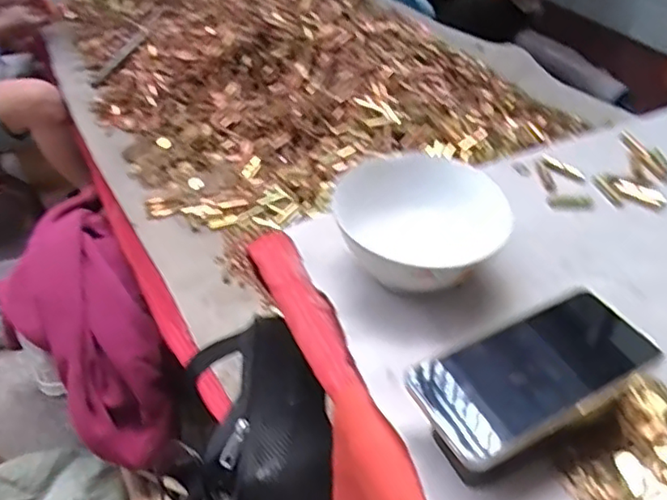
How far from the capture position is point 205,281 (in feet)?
2.845

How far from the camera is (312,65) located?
107.7 cm

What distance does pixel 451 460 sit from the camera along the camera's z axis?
0.422 meters

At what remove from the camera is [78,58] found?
1467 mm

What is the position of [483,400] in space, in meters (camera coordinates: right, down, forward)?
(0.094, 0.095, 0.393)

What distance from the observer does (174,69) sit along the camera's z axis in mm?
1221

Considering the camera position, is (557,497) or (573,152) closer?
(557,497)

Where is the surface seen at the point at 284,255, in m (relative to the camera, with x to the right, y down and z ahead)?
(-0.045, 0.005, 0.573)

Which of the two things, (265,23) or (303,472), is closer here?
(303,472)

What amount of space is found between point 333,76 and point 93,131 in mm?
484

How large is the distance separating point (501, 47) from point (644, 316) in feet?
3.448

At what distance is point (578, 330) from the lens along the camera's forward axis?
0.437 meters

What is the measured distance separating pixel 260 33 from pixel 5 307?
0.636 metres

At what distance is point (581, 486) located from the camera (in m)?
0.411

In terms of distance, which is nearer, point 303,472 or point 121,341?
point 303,472

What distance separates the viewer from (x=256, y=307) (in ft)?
2.657

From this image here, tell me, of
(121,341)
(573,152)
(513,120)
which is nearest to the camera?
(573,152)

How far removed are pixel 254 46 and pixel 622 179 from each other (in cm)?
73.1

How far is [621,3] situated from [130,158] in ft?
6.123

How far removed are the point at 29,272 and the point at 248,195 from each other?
363 mm

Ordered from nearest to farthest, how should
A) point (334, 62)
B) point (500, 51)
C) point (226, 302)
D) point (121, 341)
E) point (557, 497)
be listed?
point (557, 497)
point (226, 302)
point (121, 341)
point (334, 62)
point (500, 51)

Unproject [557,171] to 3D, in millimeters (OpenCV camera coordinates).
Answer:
(242, -85, 679)

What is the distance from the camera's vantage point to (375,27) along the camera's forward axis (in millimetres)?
1161
